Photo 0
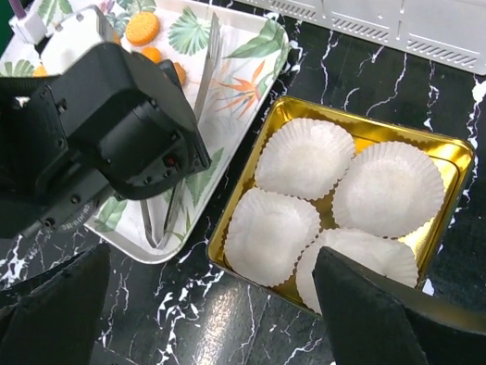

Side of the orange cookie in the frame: left.
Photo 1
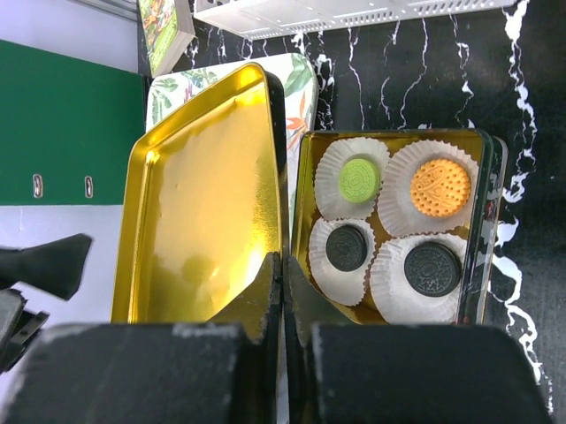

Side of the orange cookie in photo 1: right.
